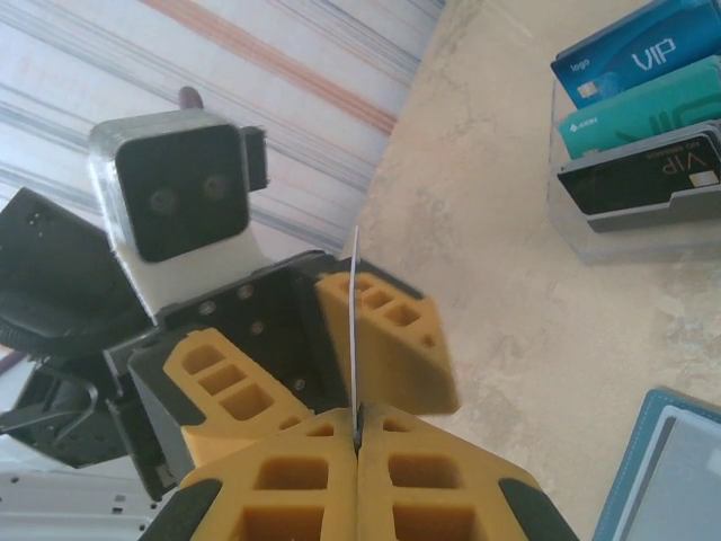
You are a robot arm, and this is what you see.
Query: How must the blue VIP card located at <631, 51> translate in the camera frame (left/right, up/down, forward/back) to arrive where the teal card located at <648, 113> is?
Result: Right: 0.1 in / down: 1.6 in / back: 0.4 in.
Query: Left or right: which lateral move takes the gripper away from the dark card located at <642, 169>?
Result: Left.
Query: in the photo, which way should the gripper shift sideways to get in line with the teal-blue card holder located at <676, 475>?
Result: Right.
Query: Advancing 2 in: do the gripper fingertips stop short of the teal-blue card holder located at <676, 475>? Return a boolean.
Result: True
